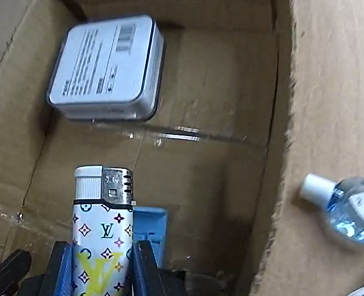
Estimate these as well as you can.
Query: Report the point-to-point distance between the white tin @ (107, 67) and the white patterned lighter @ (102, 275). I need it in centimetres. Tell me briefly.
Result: Estimated: 12.9cm.
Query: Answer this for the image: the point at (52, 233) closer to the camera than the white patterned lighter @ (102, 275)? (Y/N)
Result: N
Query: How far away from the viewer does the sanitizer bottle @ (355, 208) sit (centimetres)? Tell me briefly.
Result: Somewhere near 14.8cm.
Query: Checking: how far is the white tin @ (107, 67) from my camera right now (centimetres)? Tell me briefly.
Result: Looks like 19.1cm.
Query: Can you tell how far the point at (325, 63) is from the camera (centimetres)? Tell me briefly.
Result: Maybe 19.4cm.
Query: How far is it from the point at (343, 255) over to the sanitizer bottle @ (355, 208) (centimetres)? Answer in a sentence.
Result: It's about 2.8cm.
